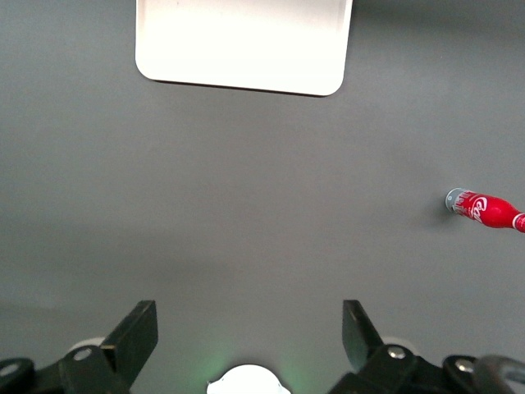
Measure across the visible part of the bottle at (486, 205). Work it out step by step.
Actual size ≈ 5.0 cm
Endpoints: (482, 224), (489, 196)
Size in the image = √((489 − 482)² + (224 − 196)²) = 29 px
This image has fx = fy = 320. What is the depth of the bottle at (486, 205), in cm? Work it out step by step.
Distance = focal length × actual size / size in the image = 320 × 5.0 / 29 = 55.2 cm
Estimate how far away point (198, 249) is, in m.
0.629
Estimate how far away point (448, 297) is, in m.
0.669
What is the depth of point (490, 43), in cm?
58.0
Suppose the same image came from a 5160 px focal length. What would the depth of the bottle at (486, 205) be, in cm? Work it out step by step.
Distance = focal length × actual size / size in the image = 5160 × 5.0 / 29 = 889.7 cm
